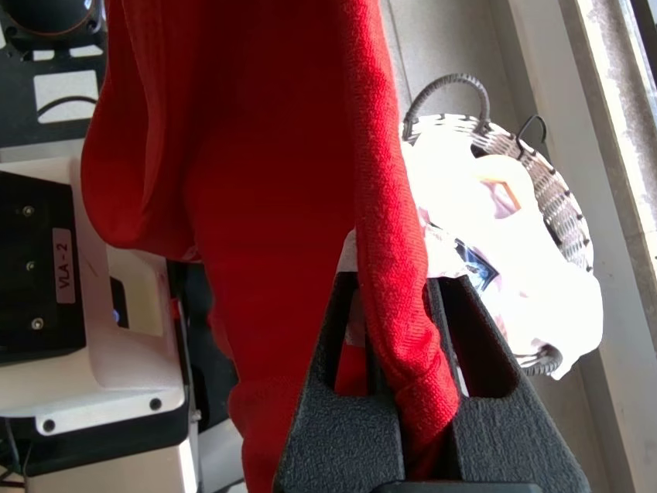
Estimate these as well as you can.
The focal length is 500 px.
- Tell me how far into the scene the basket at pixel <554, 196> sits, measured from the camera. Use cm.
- roughly 75.9 cm
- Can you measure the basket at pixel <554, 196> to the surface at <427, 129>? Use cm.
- roughly 22.3 cm
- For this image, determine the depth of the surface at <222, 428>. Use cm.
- roughly 69.0 cm
